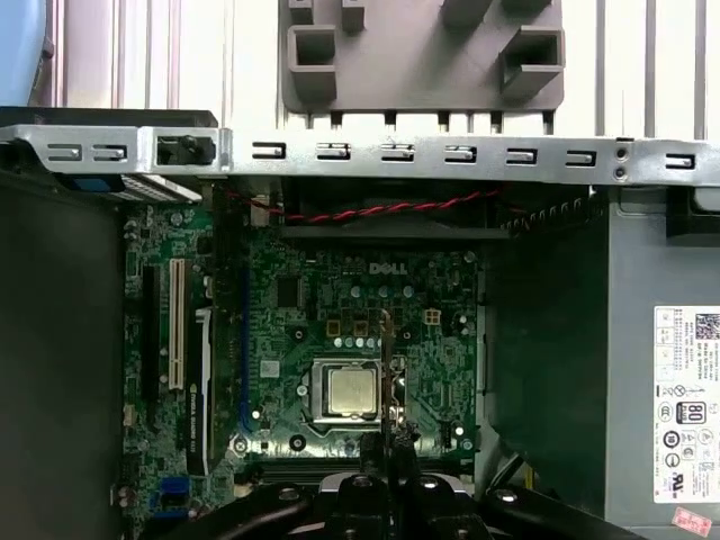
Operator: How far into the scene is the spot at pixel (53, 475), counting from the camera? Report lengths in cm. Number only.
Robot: 23.1
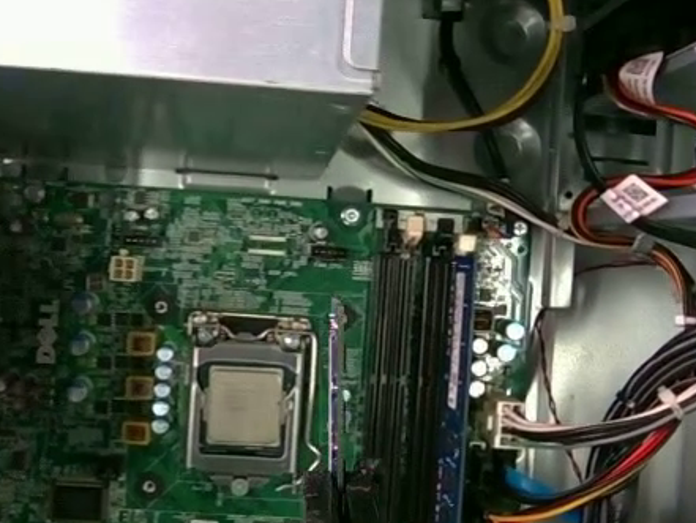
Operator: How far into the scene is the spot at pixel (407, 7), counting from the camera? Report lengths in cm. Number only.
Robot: 27.9
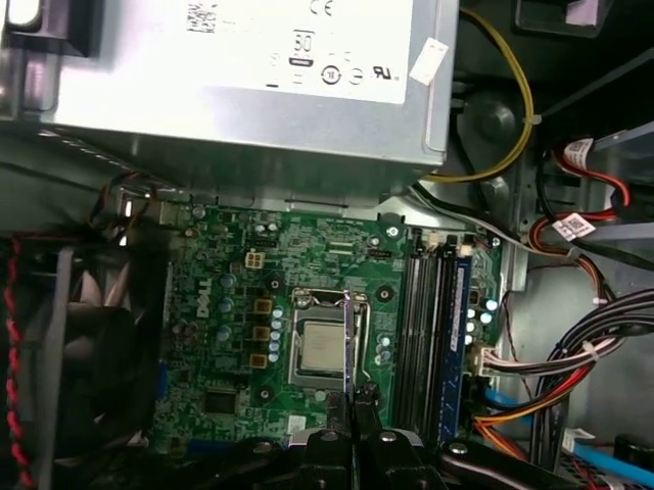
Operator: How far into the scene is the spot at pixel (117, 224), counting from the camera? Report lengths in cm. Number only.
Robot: 22.4
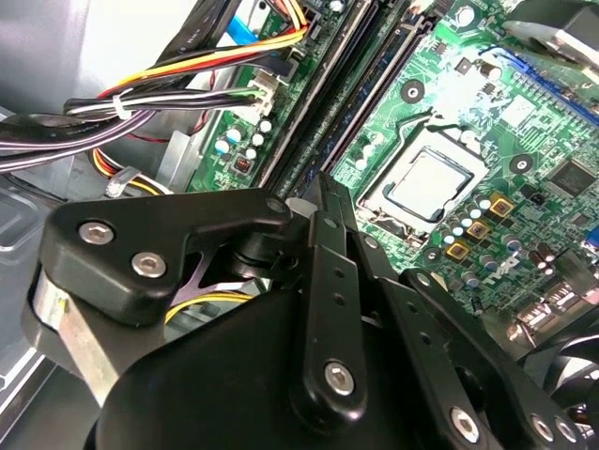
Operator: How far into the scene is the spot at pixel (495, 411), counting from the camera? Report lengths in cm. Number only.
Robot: 8.9
